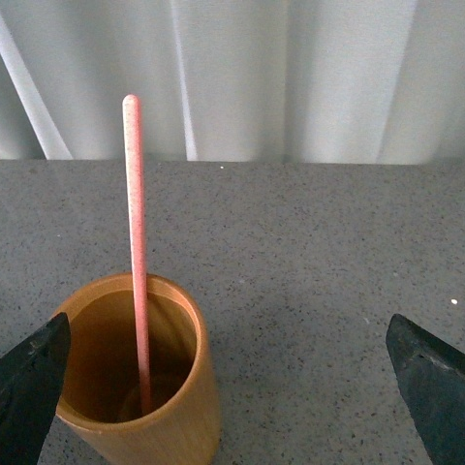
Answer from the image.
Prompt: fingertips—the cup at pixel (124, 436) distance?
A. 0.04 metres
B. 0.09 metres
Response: B

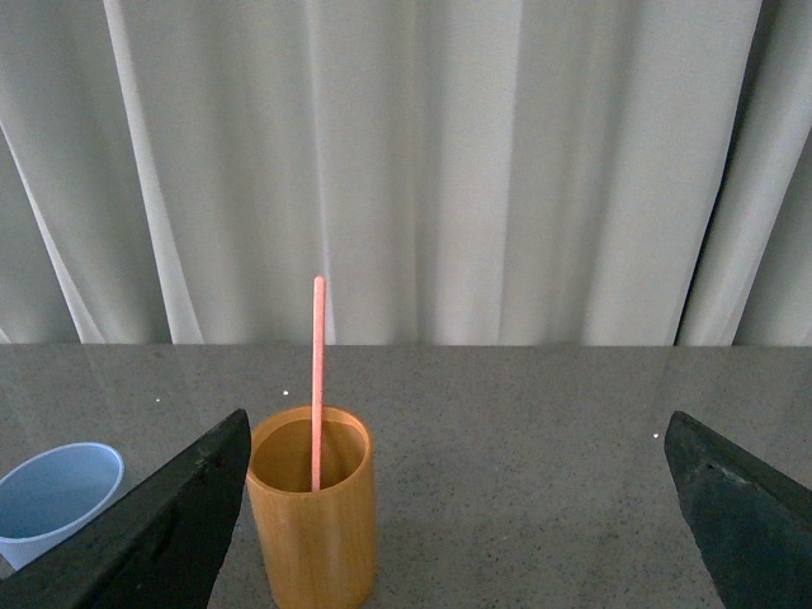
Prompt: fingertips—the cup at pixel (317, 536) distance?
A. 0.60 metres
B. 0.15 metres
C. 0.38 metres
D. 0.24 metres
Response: D

